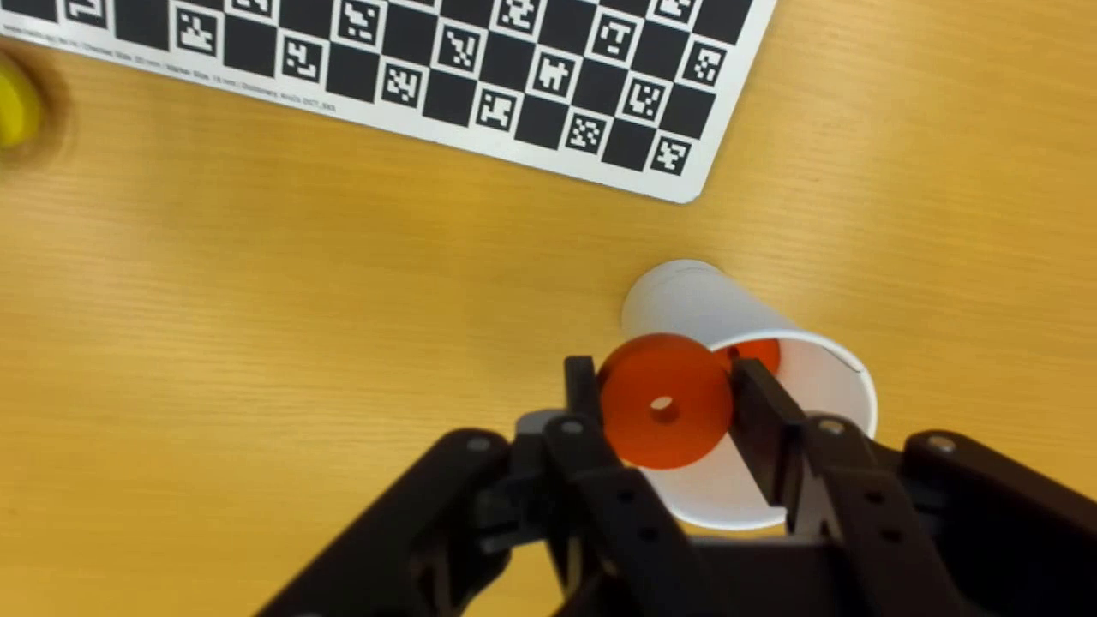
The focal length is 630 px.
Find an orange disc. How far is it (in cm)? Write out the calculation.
Pixel: (666, 368)
Edge pixels: (664, 334), (667, 468)
Size in the image = √((667 - 664)² + (468 - 334)²) = 134 px
Actual size ≈ 3.6 cm
Distance from the camera = focal length × actual size / size in the image = 630 × 3.6 / 134 = 16.9 cm
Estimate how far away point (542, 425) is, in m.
0.138
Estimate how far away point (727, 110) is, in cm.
27.4
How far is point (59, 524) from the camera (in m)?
0.356
